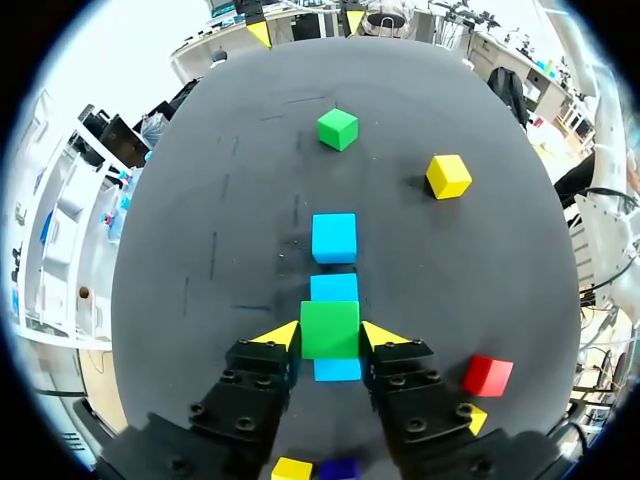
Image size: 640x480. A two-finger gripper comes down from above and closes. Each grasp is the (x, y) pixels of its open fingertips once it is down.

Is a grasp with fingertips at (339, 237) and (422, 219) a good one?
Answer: No

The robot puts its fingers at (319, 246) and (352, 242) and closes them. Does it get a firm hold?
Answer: No

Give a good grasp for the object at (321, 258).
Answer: [[303, 245], [369, 243]]

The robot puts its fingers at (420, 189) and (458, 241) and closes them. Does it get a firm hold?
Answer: No

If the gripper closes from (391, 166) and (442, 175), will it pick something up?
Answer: No

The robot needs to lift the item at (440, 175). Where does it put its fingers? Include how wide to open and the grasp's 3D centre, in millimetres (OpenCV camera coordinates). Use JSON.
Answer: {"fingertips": [[420, 178], [467, 189]], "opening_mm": 53, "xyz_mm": [112, -59, 176]}

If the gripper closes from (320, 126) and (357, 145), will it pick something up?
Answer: Yes

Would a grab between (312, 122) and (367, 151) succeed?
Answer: Yes

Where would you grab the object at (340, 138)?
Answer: [[303, 141], [373, 130]]

